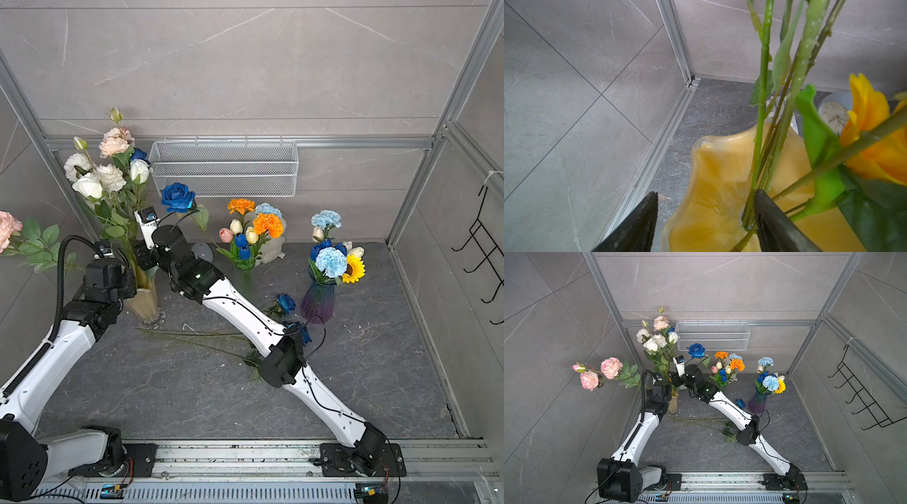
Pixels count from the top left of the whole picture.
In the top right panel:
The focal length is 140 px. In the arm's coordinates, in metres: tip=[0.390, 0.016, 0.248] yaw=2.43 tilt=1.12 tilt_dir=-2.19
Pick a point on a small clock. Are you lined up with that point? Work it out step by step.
Small clock: pixel (835, 116)
Going straight down, the gripper lands at: (725, 221)
Error right in the picture: about 0.243 m
Error up in the picture: about 0.162 m
Picture right, in the arm's axes = (cos(yaw), sin(yaw)) = (cos(2.43), sin(2.43)) = (-0.757, 0.653)
Picture up, in the arm's axes = (-sin(yaw), cos(yaw)) = (-0.653, -0.757)
Move = error right * picture right + error up * picture up = 0.243 * (-0.757, 0.653) + 0.162 * (-0.653, -0.757) = (-0.290, 0.036) m
New position = tip + move = (0.390, 0.016) + (-0.290, 0.036) = (0.100, 0.052) m
Distance to move = sqrt((-0.290)^2 + 0.036^2) = 0.292 m
Lined up (within 0.02 m)? 0.292 >= 0.02, so no
